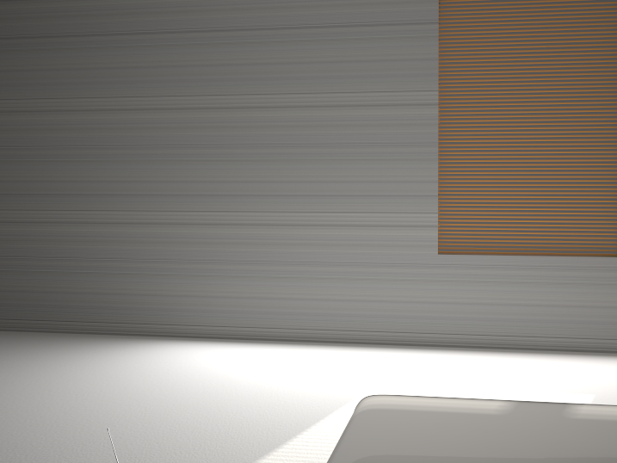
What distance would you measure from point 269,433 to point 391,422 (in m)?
1.62

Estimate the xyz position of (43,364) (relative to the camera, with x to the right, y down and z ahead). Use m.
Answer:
(-1.72, 0.86, 5.07)

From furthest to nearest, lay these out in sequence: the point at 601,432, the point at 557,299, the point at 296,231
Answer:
the point at 296,231
the point at 557,299
the point at 601,432

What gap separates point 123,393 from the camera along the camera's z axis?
14.3 ft

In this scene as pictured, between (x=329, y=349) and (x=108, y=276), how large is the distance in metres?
1.85

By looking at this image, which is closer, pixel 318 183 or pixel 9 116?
pixel 318 183

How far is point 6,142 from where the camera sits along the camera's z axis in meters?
6.09

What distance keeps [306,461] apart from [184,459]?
0.52m

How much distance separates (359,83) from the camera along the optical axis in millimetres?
5454

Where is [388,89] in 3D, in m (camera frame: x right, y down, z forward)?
(0.58, -1.02, 5.41)

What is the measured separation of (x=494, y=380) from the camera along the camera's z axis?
4520 mm

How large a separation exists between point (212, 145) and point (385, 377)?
2228 mm

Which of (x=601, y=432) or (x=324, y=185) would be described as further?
(x=324, y=185)

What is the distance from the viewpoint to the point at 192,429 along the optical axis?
12.2ft

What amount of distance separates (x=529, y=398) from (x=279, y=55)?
2987mm

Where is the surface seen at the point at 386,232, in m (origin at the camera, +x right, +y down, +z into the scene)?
(0.57, 0.01, 5.48)

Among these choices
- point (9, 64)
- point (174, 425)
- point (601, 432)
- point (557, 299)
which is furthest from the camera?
point (9, 64)

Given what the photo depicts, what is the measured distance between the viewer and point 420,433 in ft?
6.67

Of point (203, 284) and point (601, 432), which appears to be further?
point (203, 284)

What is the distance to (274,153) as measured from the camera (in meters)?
5.62

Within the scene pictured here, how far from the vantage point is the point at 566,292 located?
5.23m

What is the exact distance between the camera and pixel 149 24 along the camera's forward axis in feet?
18.9

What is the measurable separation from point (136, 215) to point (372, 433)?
13.7ft
